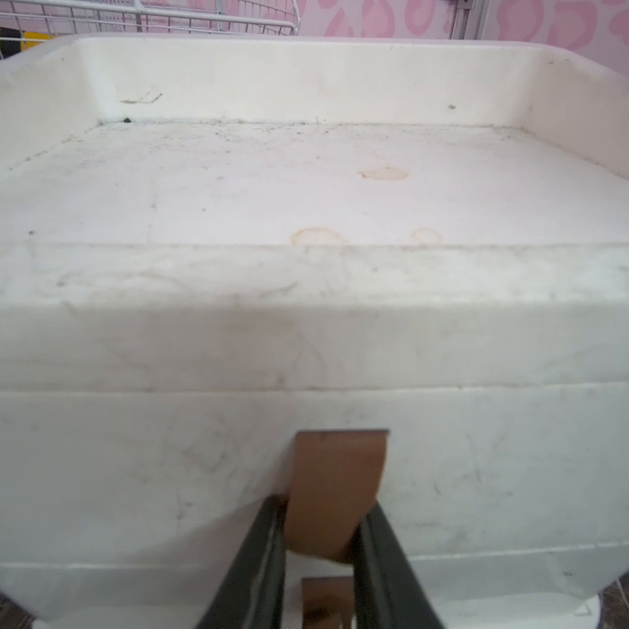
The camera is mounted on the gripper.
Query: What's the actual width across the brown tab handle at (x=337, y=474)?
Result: 1.9 centimeters
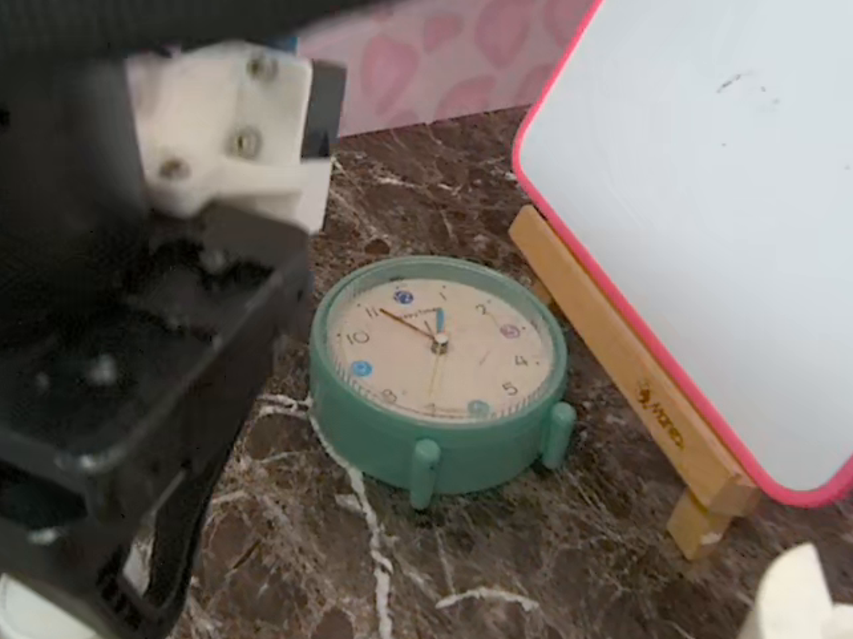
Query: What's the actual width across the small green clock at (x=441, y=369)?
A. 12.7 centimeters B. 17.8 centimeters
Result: A. 12.7 centimeters
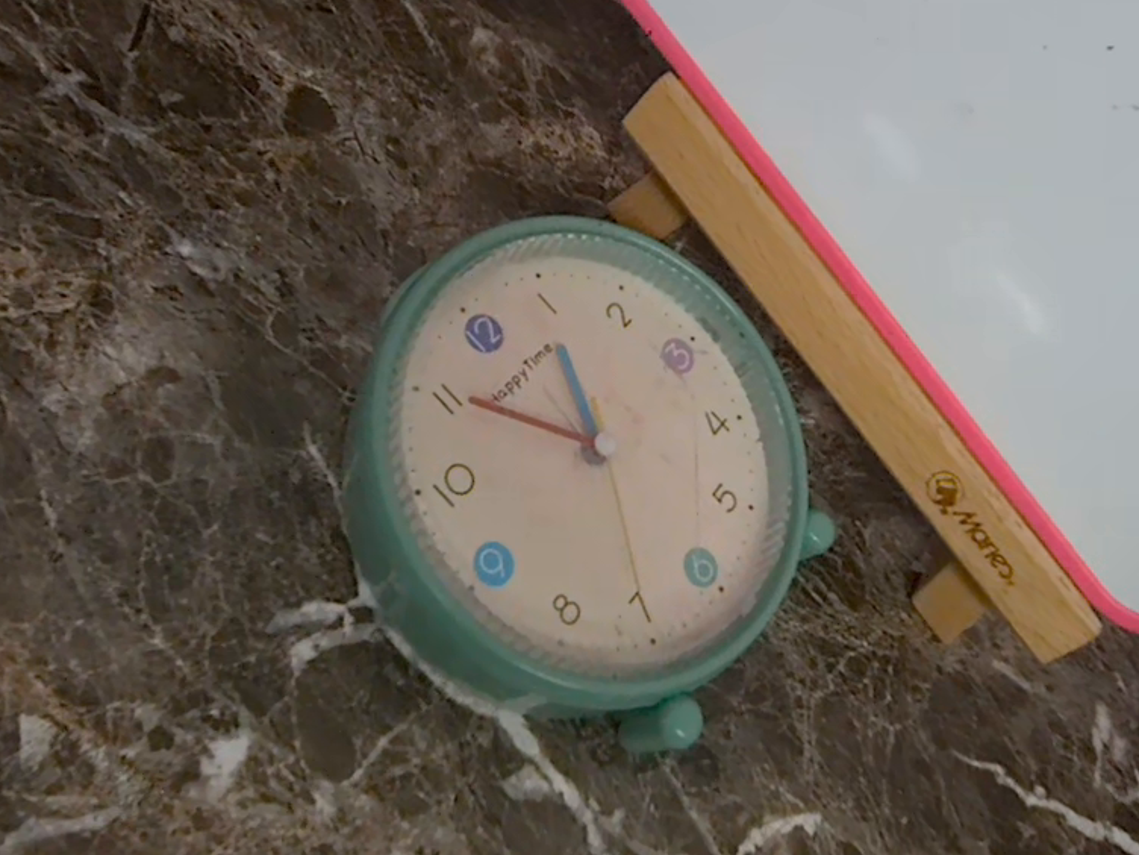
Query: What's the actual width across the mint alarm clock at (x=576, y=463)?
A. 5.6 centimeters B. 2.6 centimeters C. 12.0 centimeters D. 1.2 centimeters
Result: C. 12.0 centimeters
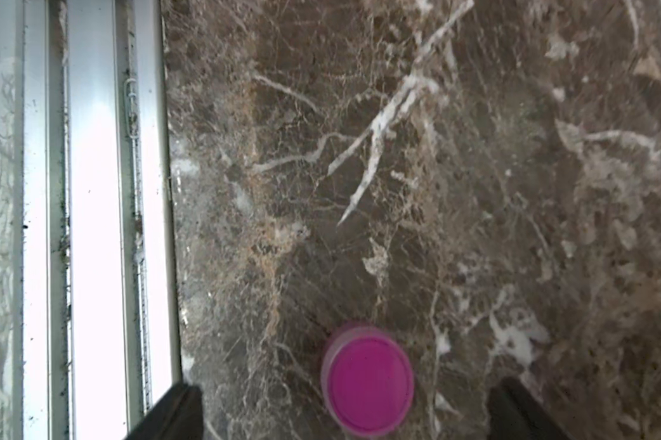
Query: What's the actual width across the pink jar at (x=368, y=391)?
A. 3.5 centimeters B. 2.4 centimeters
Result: A. 3.5 centimeters
